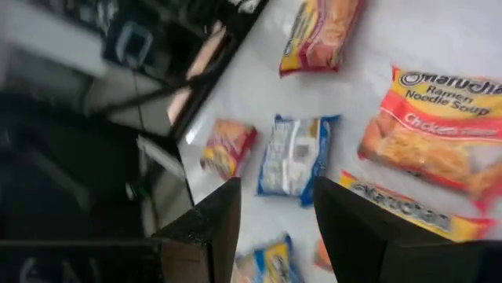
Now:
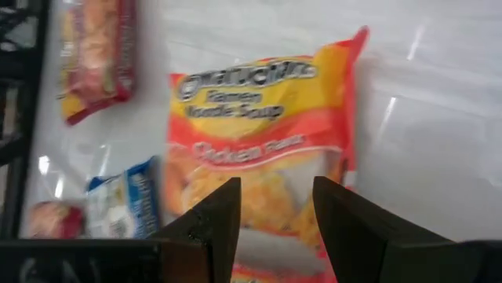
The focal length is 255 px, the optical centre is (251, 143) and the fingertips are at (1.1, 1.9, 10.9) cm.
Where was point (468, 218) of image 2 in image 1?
out of view
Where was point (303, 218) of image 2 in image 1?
[478, 176]
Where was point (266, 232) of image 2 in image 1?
[442, 178]
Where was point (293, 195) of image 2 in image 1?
[474, 162]
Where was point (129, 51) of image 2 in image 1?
[348, 41]
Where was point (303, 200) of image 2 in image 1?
[482, 167]
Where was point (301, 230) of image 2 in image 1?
[474, 183]
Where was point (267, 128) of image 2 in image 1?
[471, 119]
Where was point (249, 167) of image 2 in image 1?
[447, 138]
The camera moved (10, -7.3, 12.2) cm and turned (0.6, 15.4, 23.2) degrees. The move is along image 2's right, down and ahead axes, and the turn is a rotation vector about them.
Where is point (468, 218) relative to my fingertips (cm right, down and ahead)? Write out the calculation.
Match in image 1: out of view, so can't triangulate
Depth by eye ≈ 11.9 cm
Right of the camera ≈ 10.3 cm
Down from the camera ≈ 3.5 cm
From the fingertips = (right, down, depth) - fingertips = (10.3, 3.5, 11.9) - (1.1, 1.9, 10.9) = (9.2, 1.6, 1.0) cm
Between the fingers? no
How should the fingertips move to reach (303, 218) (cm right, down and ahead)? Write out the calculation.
Match in image 1: (478, 176)
Lens distortion: small
Without the rotation = (478, 176) rotated by (-0.6, -15.4, -23.2) degrees = (374, 108)
Parallax in y = 108 - 218 = -110 px
Pixels from centre = 108 - 143 = -35 px
Depth = (focal length · move down - pixels from centre · move ahead) / parallax = (255 · (-7.3) - (-35) · 12.2) / (-110) = (-1861.5 - (-427)) / (-110) = -1434.5 / (-110) = 13.0 cm
Right of the camera = (x - centre x) · depth / focal length = (303 - 251) · 13.0 / 255 = 2.7 cm
Down from the camera = (y - centre y) · depth / focal length = (218 - 143) · 13.0 / 255 = 3.8 cm
From the fingertips = (right, down, depth) - fingertips = (2.7, 3.8, 13.0) - (1.1, 1.9, 10.9) = (1.6, 1.9, 2.1) cm
Between the fingers? no
